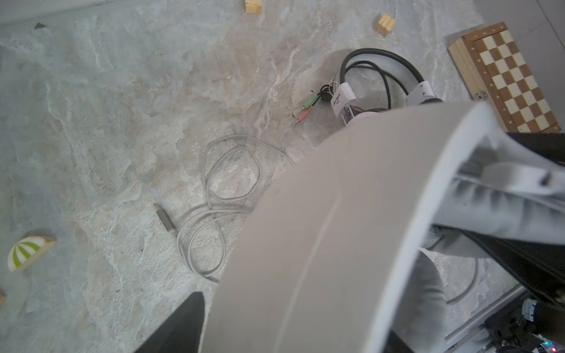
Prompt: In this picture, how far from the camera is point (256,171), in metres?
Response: 0.331 m

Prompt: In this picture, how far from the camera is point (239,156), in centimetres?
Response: 33.1 cm

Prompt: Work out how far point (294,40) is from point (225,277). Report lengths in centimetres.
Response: 42.5 cm

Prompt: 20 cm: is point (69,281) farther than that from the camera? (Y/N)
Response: Y

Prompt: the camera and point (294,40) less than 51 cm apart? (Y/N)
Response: Y

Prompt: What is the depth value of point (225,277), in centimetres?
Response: 8.1 cm

